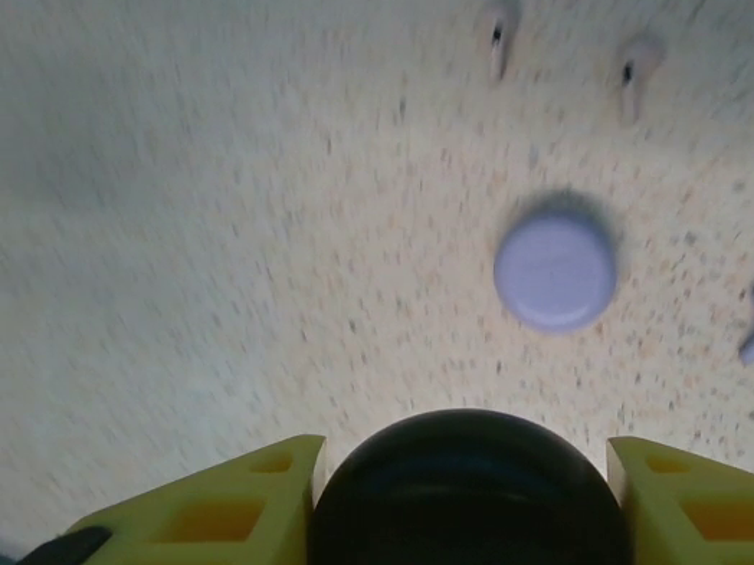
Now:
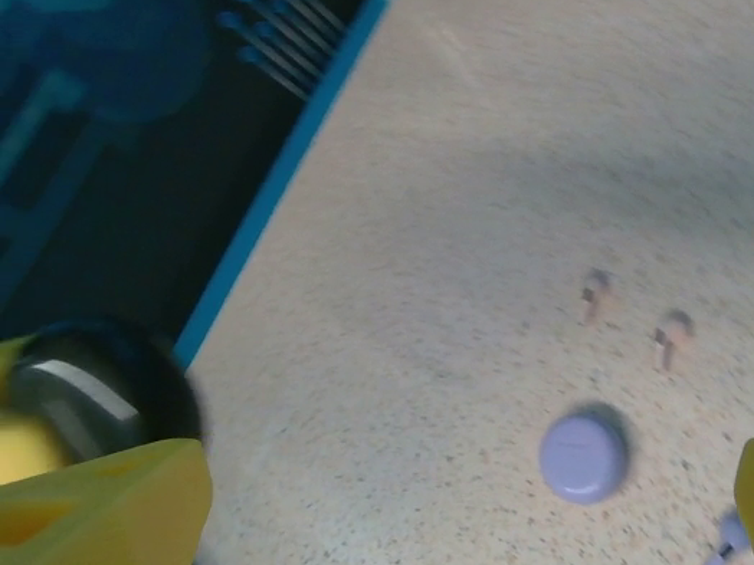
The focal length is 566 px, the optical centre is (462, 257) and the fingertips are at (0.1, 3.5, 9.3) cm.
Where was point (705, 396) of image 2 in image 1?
[699, 141]
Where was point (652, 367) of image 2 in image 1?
[616, 121]
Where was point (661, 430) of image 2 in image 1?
[647, 204]
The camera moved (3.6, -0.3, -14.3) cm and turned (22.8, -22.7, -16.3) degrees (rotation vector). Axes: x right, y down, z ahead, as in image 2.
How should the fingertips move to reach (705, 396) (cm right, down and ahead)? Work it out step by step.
Same point in image 1: (699, 141)
Lens distortion: small
Without the rotation = (699, 141) rotated by (-22.8, 22.7, 16.3) degrees = (1045, 507)
Disparity in x = 1045 - 705 = 340 px
Pixels from centre = 1045 - 462 = 583 px
Depth = (focal length * move right - pixels from centre * move ahead) / disparity = (566 * 3.6 - 583 * (-14.3)) / 340 = (2037.6 - (-8336.9)) / 340 = 10374.5 / 340 = 30.5 cm
Right of the camera ≈ 13.3 cm
Down from the camera ≈ 7.6 cm
Offset = (right, down, depth) - fingertips = (13.3, 7.6, 30.5) - (0.1, 3.5, 9.3) = (13.2, 4.1, 21.2) cm
If I closed now, would that point be between the fingertips? no
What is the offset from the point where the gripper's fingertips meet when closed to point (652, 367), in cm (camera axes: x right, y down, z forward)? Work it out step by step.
Same point in image 1: (616, 121)
Lens distortion: small
Without the rotation = (616, 121) rotated by (-22.8, 22.7, 16.3) degrees = (909, 443)
Disparity in x = 909 - 652 = 257 px
Pixels from centre = 909 - 462 = 447 px
Depth = (focal length * move right - pixels from centre * move ahead) / disparity = (566 * 3.6 - 447 * (-14.3)) / 257 = (2037.6 - (-6392.1)) / 257 = 8429.7 / 257 = 32.8 cm
Right of the camera = (x - centre x) * depth / focal length = (652 - 462) * 32.8 / 566 = 11.0 cm
Down from the camera = (y - centre y) * depth / focal length = (367 - 257) * 32.8 / 566 = 6.4 cm
Offset = (right, down, depth) - fingertips = (11.0, 6.4, 32.8) - (0.1, 3.5, 9.3) = (10.9, 2.9, 23.5) cm
If I closed now, would that point be between the fingertips? no
